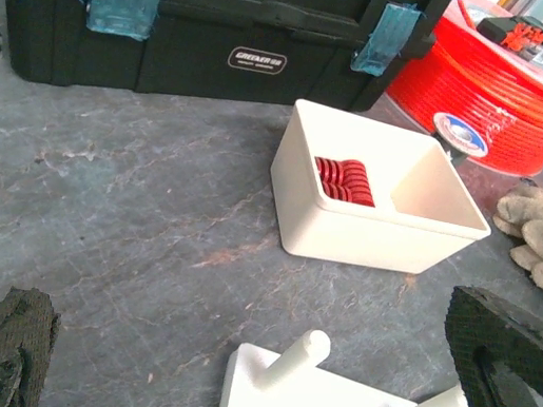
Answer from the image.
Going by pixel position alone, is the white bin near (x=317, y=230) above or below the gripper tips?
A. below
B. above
B. above

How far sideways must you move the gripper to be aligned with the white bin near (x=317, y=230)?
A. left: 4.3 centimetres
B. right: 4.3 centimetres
B. right: 4.3 centimetres

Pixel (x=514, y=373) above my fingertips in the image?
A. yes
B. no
B. no

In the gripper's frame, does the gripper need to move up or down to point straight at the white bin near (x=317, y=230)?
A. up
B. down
B. down

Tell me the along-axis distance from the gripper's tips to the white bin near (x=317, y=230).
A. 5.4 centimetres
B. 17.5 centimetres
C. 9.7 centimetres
B. 17.5 centimetres

